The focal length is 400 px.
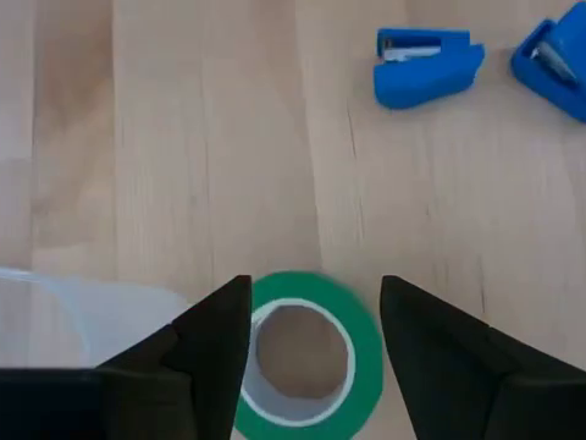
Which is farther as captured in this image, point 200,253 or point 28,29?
point 28,29

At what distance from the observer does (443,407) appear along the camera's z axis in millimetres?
73

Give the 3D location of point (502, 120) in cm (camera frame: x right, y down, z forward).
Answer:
(8.1, -3.8, 15.5)

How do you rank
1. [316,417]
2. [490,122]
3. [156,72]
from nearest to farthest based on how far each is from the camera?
1. [316,417]
2. [490,122]
3. [156,72]

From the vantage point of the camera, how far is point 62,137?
19.2 cm

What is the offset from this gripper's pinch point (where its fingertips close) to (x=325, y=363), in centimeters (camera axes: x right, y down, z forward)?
(0.7, 3.6, 4.4)

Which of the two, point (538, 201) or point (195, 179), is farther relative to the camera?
point (195, 179)

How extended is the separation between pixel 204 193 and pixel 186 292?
0.044 meters

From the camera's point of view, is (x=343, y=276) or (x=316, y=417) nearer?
(x=316, y=417)

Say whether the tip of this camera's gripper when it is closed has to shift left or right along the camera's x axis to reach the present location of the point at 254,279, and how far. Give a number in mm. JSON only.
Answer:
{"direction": "left", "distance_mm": 22}

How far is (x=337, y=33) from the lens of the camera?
173mm

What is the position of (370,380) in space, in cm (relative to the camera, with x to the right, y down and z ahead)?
(2.6, 5.3, 13.1)

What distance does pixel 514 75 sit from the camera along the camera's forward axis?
155mm

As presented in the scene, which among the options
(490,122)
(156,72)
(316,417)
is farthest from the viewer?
(156,72)

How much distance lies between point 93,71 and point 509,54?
0.189 metres

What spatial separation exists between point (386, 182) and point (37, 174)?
168 millimetres

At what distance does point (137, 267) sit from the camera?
17.5cm

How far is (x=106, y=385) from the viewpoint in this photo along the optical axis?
34mm

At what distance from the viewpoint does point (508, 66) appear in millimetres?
158

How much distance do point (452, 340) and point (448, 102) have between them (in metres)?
0.118

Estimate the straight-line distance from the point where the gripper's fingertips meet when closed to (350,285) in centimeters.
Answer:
5.0

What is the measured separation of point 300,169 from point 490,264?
3.22 inches

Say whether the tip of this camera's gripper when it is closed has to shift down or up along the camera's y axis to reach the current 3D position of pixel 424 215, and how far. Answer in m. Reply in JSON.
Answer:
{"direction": "up", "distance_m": 0.022}

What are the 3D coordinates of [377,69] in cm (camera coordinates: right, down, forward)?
(3.2, -5.7, 15.2)

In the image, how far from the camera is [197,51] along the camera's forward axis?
185 millimetres

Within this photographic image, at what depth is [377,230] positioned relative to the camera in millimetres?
158

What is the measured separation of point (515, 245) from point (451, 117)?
0.055m
